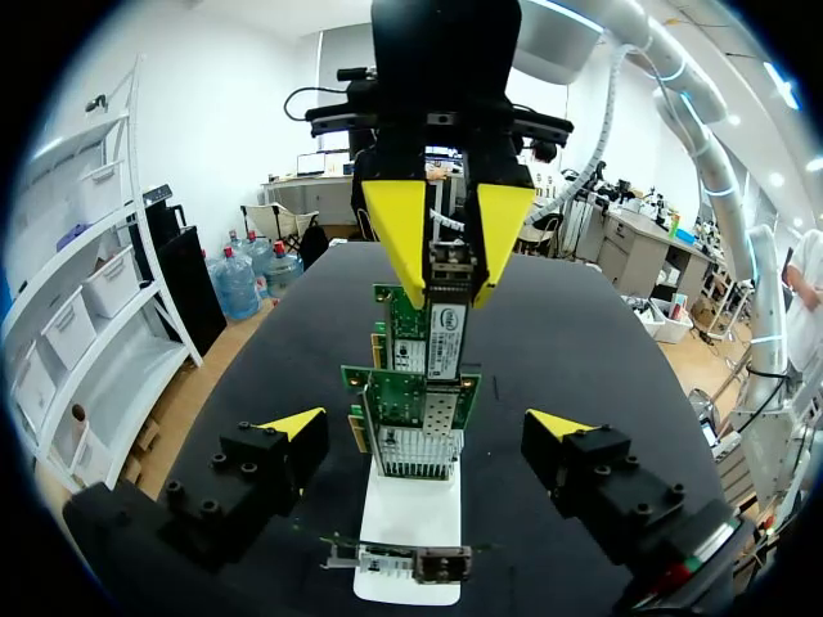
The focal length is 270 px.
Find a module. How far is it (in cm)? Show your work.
Position in the image: (409, 417)
Endpoints: (342, 367), (474, 402)
Size in the image = √((474 − 342)² + (402 − 367)²) = 137 px
Actual size ≈ 6.8 cm
Distance = focal length × actual size ÷ size in the image = 270 × 6.8 ÷ 137 = 13.4 cm
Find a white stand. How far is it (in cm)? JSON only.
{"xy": [413, 513], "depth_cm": 17.9}
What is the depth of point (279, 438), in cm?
6.8
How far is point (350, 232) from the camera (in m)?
2.943
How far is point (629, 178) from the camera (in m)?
2.147
